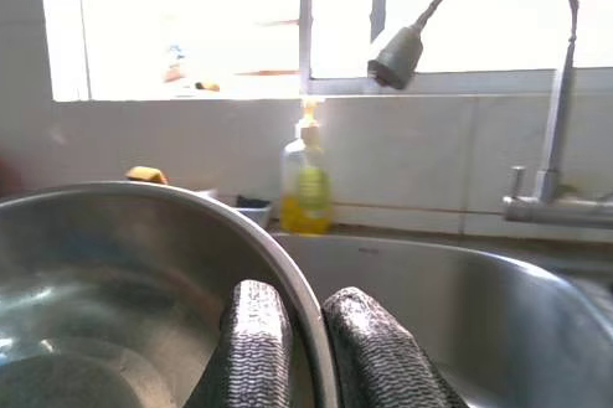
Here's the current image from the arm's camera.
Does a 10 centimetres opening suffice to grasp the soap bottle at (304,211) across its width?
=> Yes
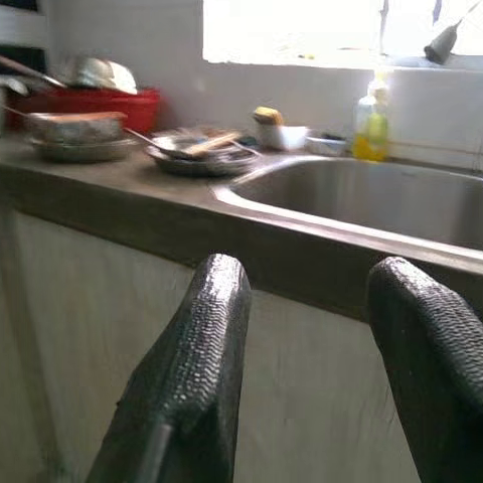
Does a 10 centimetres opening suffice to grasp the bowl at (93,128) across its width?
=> Yes
